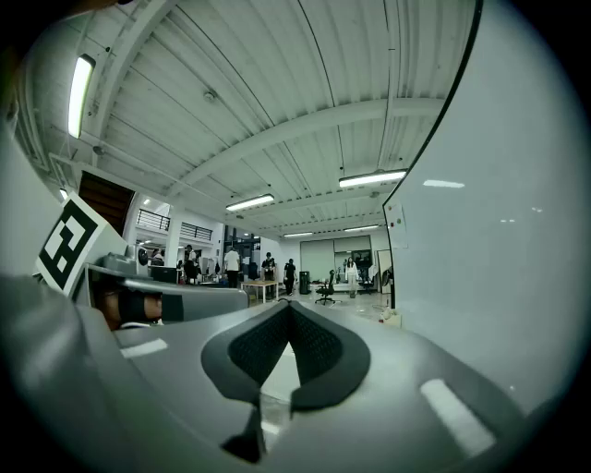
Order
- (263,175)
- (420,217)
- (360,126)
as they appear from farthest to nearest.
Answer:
(263,175) > (360,126) > (420,217)

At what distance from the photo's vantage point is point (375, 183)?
2.724m

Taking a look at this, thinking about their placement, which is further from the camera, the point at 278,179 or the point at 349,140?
the point at 278,179

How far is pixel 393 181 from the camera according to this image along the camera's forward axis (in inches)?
102.92

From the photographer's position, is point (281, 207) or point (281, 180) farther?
point (281, 207)

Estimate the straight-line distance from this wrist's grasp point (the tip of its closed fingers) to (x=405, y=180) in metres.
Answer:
0.842

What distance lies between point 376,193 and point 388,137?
3.585 ft

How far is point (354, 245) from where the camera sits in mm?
5441

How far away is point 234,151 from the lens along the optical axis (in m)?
1.710

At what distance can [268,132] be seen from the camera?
1.514 meters

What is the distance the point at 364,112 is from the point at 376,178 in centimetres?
115.3

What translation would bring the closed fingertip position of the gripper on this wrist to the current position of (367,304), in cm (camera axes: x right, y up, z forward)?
(240.3, -221.7, 382.0)

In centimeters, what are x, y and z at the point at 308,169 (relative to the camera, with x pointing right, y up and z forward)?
(27.1, 117.0, 237.5)

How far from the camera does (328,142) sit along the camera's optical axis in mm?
1766

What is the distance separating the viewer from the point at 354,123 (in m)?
1.414

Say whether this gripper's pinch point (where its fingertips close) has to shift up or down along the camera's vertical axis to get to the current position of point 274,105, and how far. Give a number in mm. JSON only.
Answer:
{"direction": "up", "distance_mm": 1495}

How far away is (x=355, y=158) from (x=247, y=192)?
7.752ft

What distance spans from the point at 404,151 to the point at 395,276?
2.224 m

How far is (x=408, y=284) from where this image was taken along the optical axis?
2.065 feet

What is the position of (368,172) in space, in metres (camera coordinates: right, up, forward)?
(1.443, 1.193, 2.366)

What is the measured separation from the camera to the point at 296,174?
8.223ft

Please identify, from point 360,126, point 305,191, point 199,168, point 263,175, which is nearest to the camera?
point 360,126

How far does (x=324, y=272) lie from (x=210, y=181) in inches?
198.84

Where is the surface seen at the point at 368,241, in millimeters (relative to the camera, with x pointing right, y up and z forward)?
(3069, -299, 5299)

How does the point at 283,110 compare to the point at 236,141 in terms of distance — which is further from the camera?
the point at 236,141

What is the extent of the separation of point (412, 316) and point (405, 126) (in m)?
2.233

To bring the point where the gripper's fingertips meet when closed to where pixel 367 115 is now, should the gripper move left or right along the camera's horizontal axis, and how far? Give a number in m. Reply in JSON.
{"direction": "right", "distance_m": 0.797}
